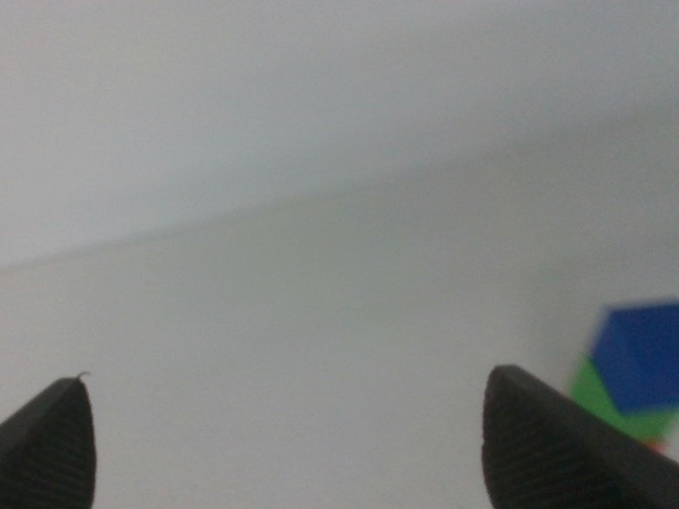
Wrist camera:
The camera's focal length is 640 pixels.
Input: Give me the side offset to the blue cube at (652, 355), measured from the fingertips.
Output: right 24.1 cm
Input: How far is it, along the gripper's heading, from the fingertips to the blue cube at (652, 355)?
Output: roughly 25.8 cm
